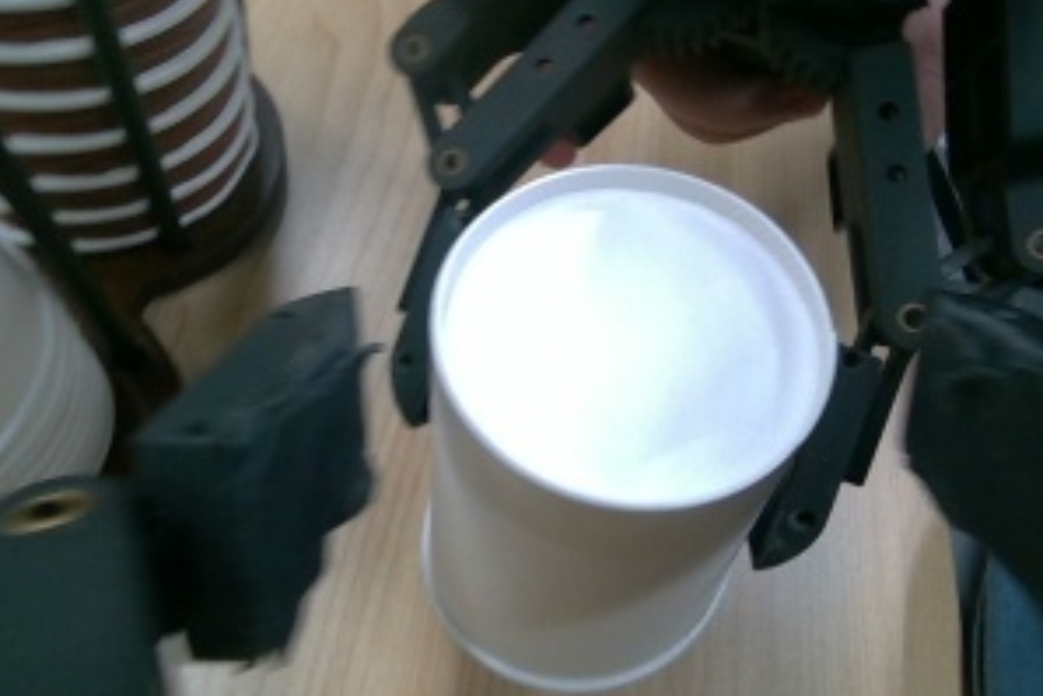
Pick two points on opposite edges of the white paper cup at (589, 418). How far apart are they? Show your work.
Physical span ≈ 4.8 cm
Edges: (430, 333), (757, 509)
Apparent span = sqrt((757 - 430)^2 + (509 - 333)^2) = 371 px
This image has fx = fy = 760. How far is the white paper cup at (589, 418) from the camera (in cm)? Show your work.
Depth = focal length * physical span / apparent span = 760 * 4.8 / 371 = 9.8 cm
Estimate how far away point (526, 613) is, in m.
0.126
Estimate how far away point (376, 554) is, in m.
0.209
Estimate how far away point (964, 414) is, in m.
0.083
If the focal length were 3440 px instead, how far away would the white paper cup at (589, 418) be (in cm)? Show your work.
Depth = focal length * physical span / apparent span = 3440 * 4.8 / 371 = 44.5 cm
